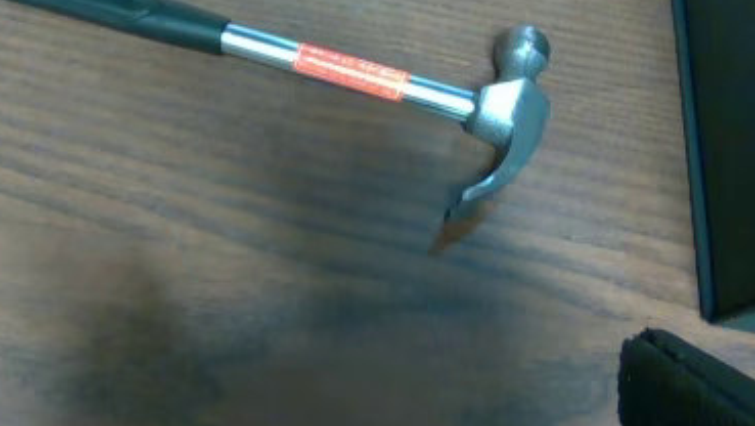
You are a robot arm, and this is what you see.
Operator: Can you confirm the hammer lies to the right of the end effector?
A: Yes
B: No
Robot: A: Yes
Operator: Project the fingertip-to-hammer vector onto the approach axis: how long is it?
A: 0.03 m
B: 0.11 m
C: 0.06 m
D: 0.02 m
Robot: B: 0.11 m
